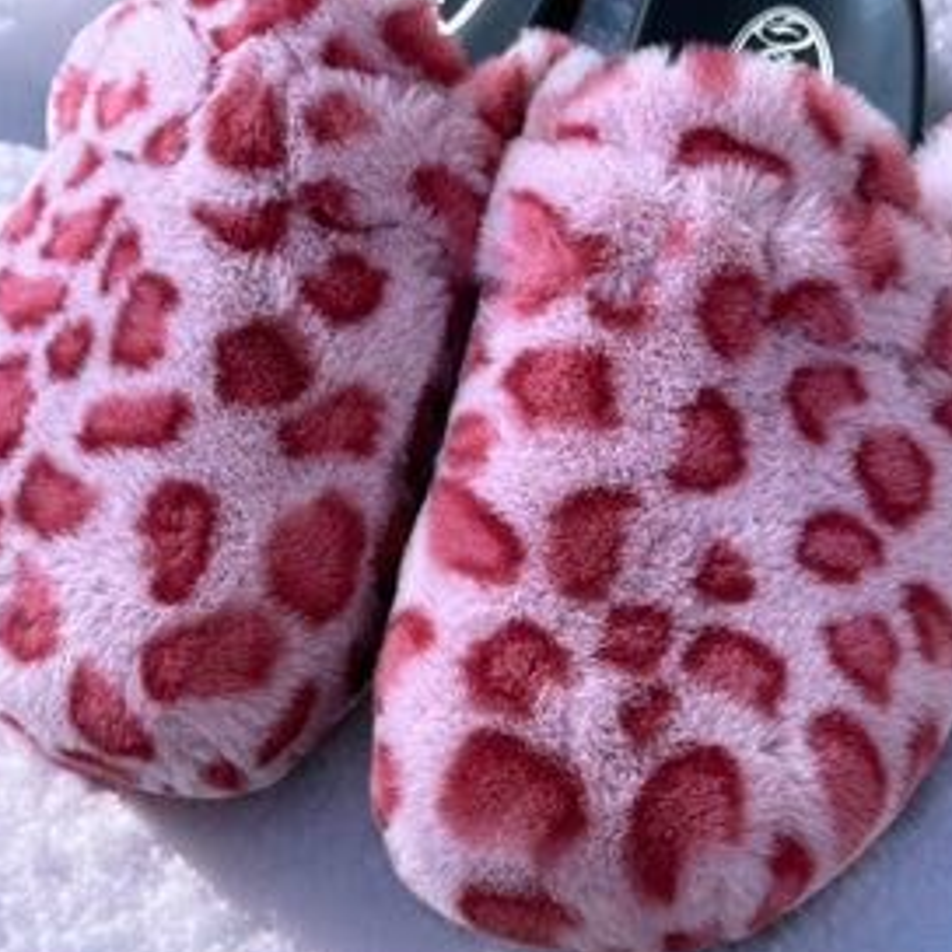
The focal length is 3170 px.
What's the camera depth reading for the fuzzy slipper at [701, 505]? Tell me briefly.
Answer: Around 64.6 centimetres.
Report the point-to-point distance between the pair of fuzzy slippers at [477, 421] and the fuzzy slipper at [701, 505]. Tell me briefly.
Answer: Roughly 5.1 centimetres.
